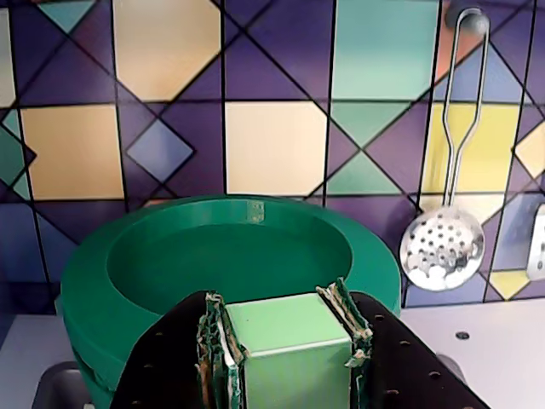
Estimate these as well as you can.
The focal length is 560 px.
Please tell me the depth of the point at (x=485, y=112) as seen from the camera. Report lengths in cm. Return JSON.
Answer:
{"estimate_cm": 32.9}
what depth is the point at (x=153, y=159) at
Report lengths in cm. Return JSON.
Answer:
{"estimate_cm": 32.1}
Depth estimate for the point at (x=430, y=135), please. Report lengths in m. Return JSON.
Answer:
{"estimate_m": 0.331}
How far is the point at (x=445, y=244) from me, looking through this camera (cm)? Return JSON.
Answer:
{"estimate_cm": 33.9}
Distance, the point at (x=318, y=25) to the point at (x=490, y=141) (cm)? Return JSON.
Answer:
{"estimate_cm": 12.8}
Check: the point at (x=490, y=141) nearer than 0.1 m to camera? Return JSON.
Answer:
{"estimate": false}
